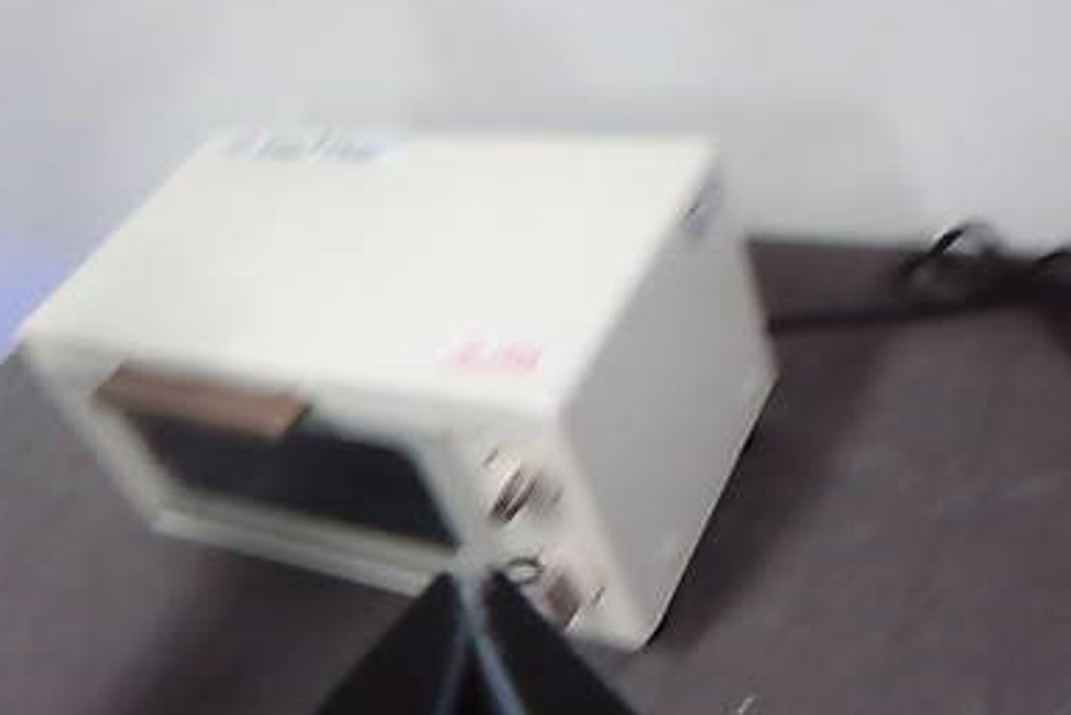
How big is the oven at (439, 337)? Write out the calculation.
Actual span: about 40.4 cm
Opposite edges: (95, 250), (758, 418)
Span in pixels = sqrt((758 - 95)^2 + (418 - 250)^2) = 684 px
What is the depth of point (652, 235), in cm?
60.6
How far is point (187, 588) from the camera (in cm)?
81.8
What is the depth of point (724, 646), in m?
0.661
